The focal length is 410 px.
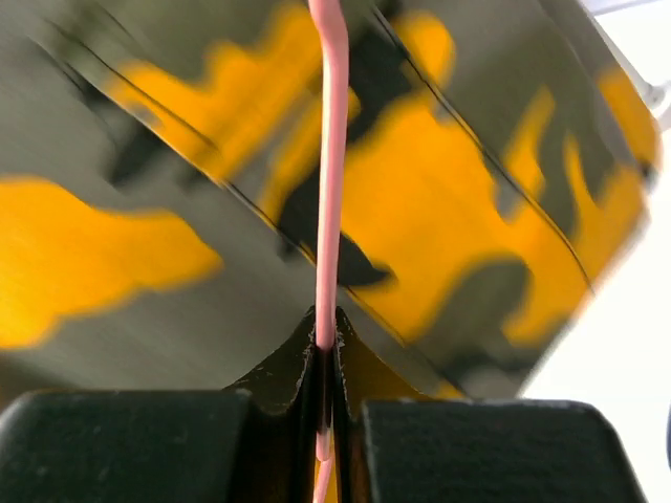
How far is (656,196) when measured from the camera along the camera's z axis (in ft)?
1.436

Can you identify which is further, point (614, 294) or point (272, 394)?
point (614, 294)

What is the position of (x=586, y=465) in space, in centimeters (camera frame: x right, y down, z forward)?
(1.9, 1.6, 3.0)

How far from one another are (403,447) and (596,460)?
0.015 metres

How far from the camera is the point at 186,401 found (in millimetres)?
33

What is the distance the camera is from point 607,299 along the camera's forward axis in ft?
1.443

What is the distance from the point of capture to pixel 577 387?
17.07 inches

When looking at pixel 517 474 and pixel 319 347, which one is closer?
pixel 517 474

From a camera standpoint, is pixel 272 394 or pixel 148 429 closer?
pixel 148 429

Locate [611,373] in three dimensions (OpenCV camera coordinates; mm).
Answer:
(280, 120, 411)

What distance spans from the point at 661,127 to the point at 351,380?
53.8 cm

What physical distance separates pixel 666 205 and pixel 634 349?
0.155m

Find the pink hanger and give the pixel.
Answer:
[331, 157]

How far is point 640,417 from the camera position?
378 millimetres

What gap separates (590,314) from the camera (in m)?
0.450

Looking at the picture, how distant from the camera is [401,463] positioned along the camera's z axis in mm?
30

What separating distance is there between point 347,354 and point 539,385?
45.6 cm

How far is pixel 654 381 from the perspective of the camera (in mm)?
379
